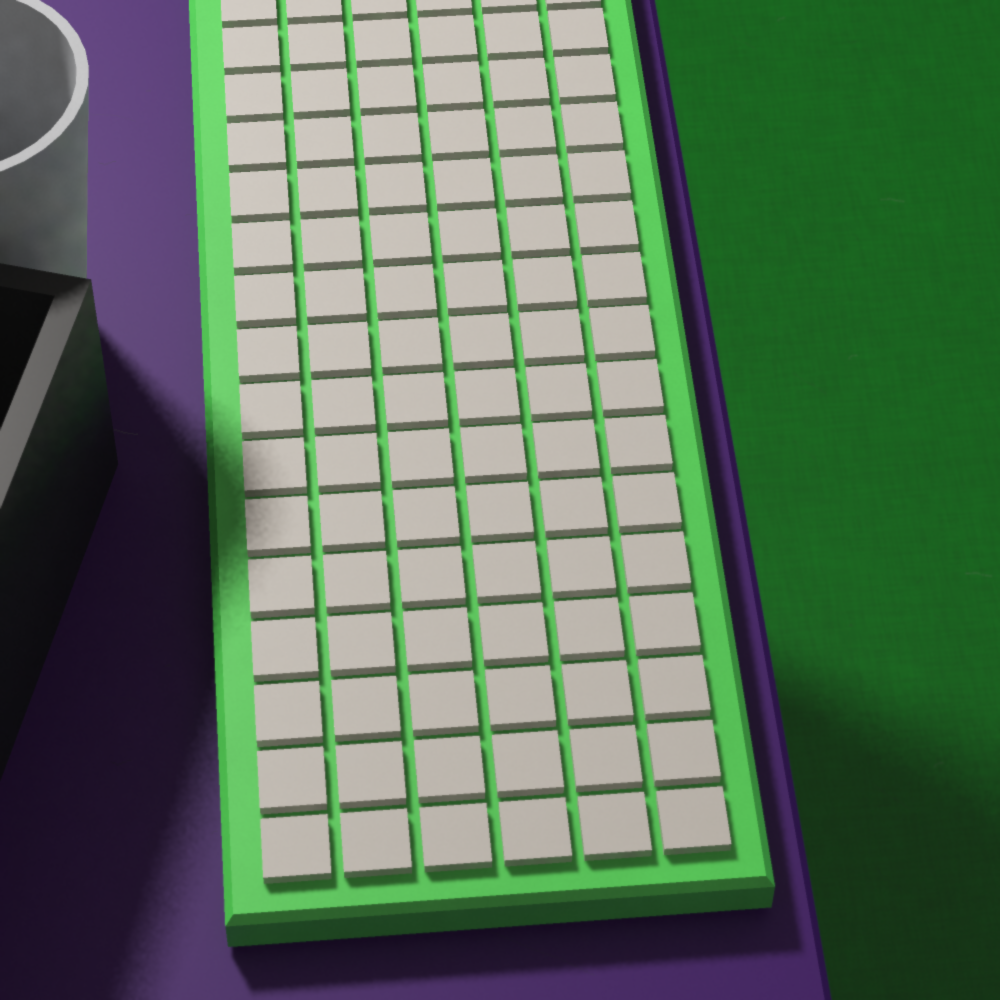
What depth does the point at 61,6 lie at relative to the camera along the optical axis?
90.8 centimetres

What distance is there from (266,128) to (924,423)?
3.485 ft

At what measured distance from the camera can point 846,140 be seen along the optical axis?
200.7cm

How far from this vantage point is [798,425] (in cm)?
186.3

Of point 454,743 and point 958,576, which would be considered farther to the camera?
point 958,576

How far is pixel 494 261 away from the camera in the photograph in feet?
2.715

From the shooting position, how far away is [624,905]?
2.359ft

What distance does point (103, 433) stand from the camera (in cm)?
78.5

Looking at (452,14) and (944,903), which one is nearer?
(452,14)

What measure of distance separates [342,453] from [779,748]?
0.449 ft

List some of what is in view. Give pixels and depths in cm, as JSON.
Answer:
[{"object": "keyboard", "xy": [456, 481], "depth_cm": 78.6}]

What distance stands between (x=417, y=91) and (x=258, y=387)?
0.119 metres

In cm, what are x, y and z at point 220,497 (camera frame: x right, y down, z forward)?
(-7.2, -0.1, 78.2)

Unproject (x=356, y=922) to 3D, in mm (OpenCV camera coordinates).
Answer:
(-34, 100, 714)

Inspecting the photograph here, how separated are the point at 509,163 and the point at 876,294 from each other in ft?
3.622

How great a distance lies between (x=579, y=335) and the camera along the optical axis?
812 mm

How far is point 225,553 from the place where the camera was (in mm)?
772
